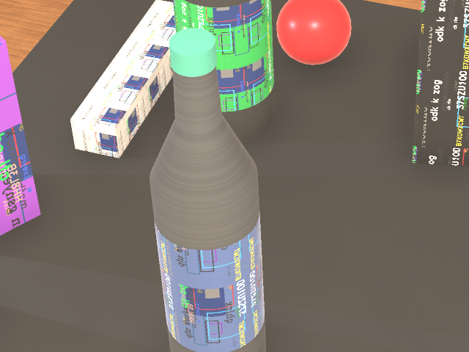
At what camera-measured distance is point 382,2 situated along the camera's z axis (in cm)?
288.9

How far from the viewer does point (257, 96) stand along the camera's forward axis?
1.195 m

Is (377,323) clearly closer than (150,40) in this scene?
Yes

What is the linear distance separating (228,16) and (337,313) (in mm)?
274

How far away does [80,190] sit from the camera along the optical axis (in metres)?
1.183

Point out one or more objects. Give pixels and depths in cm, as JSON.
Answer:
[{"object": "box", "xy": [127, 86], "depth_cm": 123.3}]

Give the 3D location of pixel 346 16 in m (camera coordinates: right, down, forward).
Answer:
(0.110, -0.157, 1.278)

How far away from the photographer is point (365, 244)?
3.652ft

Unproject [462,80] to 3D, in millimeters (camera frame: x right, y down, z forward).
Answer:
(196, -82, 1118)

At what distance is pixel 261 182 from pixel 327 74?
0.562 feet

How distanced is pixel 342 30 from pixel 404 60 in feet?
0.257

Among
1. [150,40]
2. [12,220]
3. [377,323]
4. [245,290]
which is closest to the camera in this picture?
[245,290]

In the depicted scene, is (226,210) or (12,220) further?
(12,220)

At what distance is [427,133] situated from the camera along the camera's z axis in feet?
3.814

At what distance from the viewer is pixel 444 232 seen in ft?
3.671

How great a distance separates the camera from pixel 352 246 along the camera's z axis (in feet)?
3.650

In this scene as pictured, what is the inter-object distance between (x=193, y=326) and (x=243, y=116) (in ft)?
0.968

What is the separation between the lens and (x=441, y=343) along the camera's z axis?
102.6 cm
